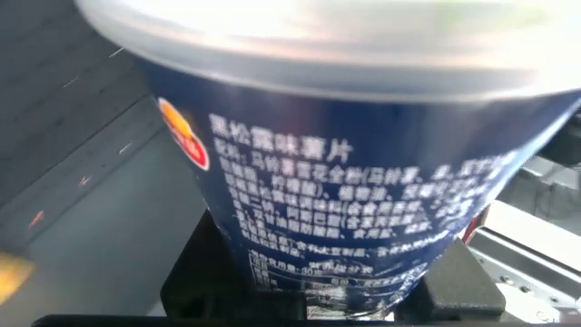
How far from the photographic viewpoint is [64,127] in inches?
11.30

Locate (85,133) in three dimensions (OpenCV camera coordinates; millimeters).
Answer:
(-212, -37, 308)

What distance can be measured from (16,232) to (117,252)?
3.98 inches

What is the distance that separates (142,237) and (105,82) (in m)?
0.162

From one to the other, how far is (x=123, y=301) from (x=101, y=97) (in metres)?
0.200

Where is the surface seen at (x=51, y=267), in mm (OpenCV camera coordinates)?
(-226, 93, 281)

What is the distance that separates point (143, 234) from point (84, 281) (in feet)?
0.203

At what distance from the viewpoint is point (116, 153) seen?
34.9 centimetres

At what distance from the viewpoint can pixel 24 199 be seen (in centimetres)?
28.3

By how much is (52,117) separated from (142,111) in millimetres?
97

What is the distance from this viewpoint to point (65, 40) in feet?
0.837

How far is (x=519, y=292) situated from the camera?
0.393 metres

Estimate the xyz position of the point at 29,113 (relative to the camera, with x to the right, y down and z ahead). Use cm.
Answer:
(-22.5, -4.7, 25.6)

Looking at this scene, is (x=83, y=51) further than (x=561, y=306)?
No

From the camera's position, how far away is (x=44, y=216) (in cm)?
30.4

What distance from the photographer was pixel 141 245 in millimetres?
292

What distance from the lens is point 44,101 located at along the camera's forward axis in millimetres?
261

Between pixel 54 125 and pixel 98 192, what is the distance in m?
0.083

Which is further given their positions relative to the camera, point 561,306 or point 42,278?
point 561,306

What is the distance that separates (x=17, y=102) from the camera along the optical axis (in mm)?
245
